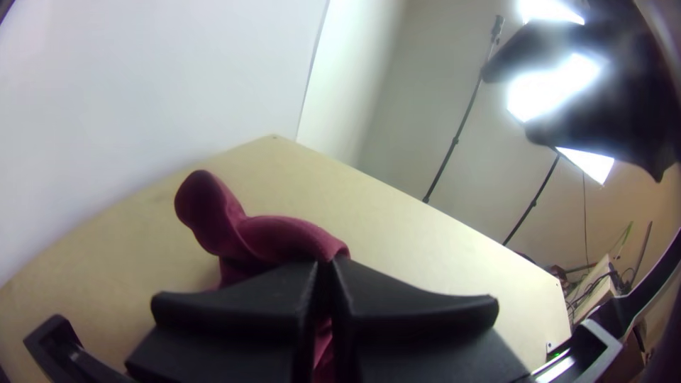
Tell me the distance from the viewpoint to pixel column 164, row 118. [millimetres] 381
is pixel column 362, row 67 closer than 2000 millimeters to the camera Yes.
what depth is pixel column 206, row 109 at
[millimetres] 468
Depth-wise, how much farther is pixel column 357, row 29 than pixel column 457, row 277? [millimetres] 552
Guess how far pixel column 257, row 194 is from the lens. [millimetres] 350
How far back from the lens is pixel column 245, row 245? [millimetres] 99
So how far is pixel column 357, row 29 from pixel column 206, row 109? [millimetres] 756
